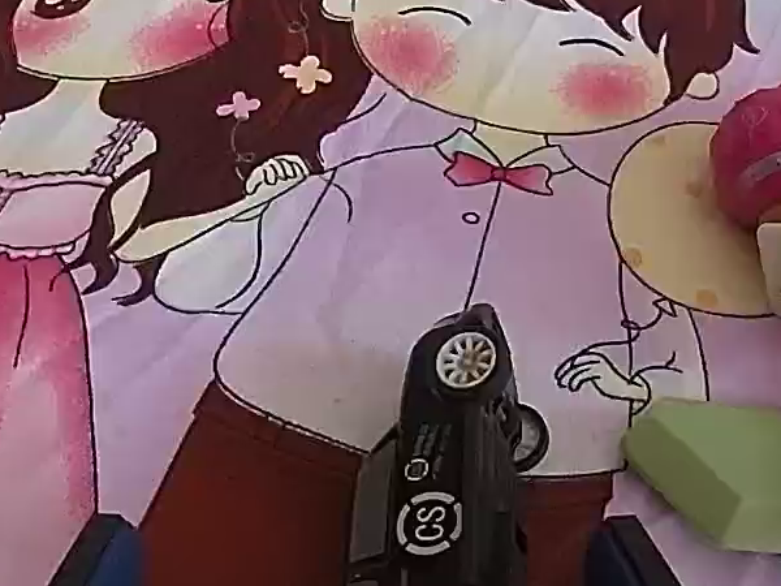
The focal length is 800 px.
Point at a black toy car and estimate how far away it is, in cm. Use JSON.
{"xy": [436, 558], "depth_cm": 10.9}
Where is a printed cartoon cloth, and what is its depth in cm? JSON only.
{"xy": [89, 182], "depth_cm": 18.6}
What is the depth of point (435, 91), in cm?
20.6
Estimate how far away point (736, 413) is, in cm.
14.0
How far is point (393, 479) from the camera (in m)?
0.120
